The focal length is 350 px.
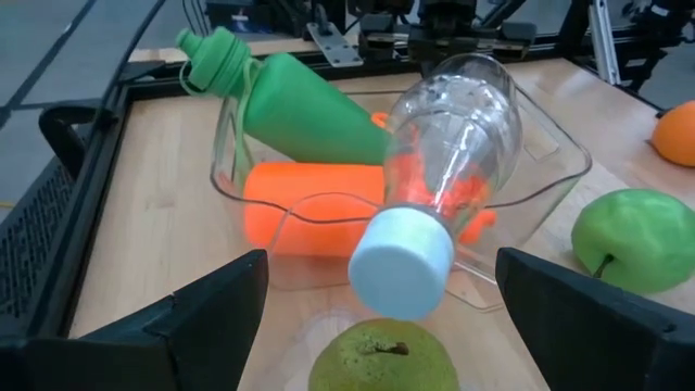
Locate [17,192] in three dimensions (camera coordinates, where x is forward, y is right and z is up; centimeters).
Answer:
(144.4, -137.9, 2.7)

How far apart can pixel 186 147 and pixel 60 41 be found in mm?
2984

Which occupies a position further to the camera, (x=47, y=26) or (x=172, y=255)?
(x=47, y=26)

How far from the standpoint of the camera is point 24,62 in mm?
2231

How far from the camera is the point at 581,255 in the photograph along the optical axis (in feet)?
0.932

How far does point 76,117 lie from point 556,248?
1.697ft

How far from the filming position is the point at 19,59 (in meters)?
2.250

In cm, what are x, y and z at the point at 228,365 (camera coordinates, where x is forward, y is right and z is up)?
(8.1, -2.8, -3.8)

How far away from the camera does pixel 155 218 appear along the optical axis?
1.059ft

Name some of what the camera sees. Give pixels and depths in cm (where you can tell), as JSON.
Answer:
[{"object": "clear plastic bottle", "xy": [451, 141]}, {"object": "yellow-green pear", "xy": [379, 356], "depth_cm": 15.0}]

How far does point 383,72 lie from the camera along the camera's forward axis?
1.799 feet

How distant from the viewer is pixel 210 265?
0.950 ft

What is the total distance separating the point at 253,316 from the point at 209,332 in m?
0.024

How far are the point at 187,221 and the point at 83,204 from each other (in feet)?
0.304

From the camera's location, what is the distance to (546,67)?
60.5cm

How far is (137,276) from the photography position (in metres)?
0.279

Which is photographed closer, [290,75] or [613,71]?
[290,75]

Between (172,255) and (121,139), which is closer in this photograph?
(172,255)
